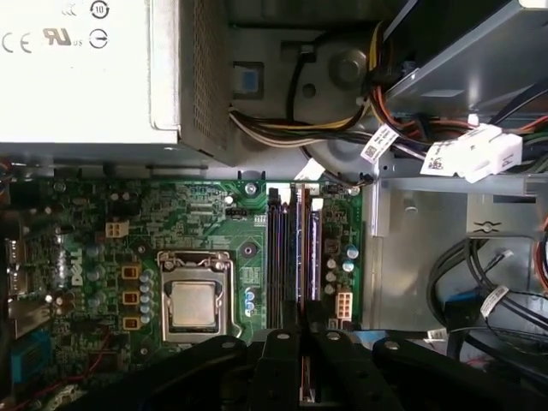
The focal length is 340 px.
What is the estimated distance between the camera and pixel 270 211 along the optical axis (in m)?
0.23

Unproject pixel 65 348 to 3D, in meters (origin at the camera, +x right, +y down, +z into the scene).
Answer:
(-0.151, 0.101, 0.242)

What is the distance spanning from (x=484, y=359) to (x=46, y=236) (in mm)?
333

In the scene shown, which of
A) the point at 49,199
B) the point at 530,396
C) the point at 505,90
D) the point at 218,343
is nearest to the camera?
the point at 530,396

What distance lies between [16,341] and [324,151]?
242 millimetres

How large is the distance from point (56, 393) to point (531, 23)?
335mm

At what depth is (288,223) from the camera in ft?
0.77

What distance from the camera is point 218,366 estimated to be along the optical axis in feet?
0.32

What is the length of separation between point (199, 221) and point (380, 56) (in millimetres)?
158

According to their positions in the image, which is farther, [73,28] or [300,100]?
[300,100]

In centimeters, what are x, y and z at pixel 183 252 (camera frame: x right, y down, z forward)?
(-6.3, 3.0, 23.5)

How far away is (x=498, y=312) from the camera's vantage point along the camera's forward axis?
0.25 metres

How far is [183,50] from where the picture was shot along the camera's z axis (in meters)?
0.09

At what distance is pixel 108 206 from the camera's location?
0.23 m

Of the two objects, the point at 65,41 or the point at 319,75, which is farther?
the point at 319,75

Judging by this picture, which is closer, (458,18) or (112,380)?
(458,18)

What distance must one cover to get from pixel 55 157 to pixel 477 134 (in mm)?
175

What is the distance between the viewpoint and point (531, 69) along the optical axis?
13.9 centimetres

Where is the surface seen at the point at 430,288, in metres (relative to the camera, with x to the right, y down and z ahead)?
(0.118, 0.060, 0.255)

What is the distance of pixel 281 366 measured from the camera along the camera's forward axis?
9.1cm

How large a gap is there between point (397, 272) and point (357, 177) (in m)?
0.08

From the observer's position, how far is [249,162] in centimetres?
24.4

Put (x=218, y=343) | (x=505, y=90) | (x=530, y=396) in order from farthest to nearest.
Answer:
(x=505, y=90)
(x=218, y=343)
(x=530, y=396)
